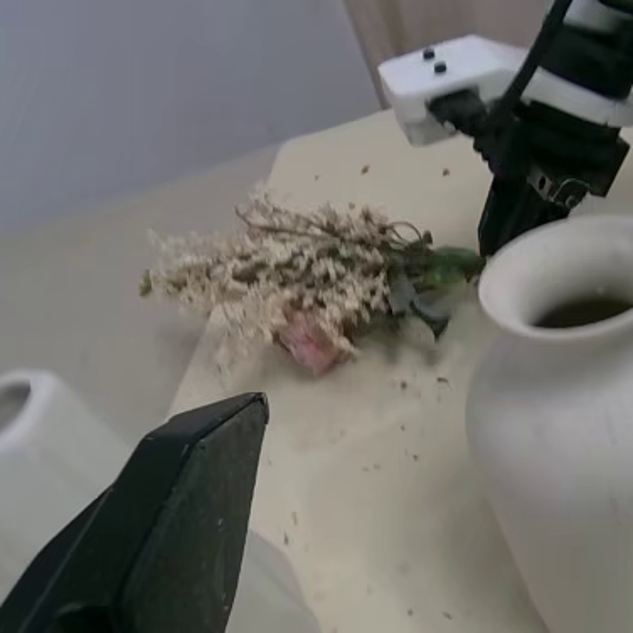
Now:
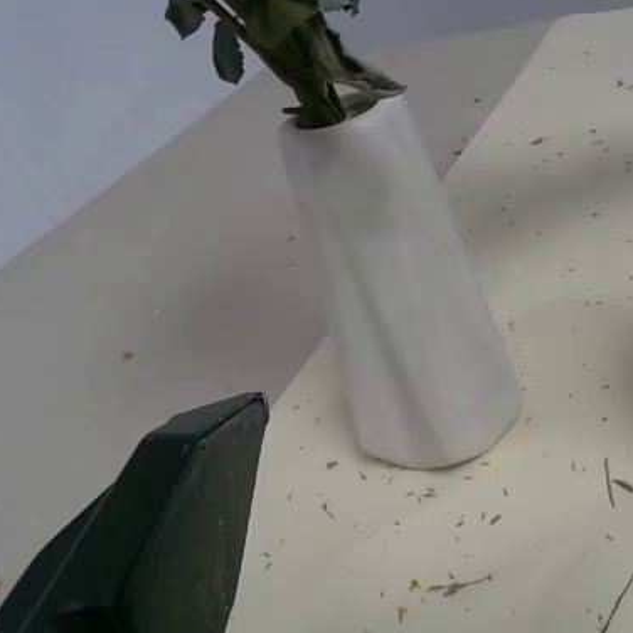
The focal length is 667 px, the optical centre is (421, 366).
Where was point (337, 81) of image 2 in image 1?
moved
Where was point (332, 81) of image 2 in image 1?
moved
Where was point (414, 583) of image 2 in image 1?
out of view
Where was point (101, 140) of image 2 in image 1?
out of view
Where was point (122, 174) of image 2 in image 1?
out of view
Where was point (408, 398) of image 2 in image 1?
out of view
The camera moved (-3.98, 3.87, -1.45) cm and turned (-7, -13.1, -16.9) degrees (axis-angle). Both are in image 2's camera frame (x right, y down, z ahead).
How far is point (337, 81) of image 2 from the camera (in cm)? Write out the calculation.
In image 1: it moved, so can't triangulate
Estimated depth ~ 18.9 cm
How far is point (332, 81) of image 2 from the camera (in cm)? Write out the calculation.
In image 1: it moved, so can't triangulate
Estimated depth ~ 18.9 cm
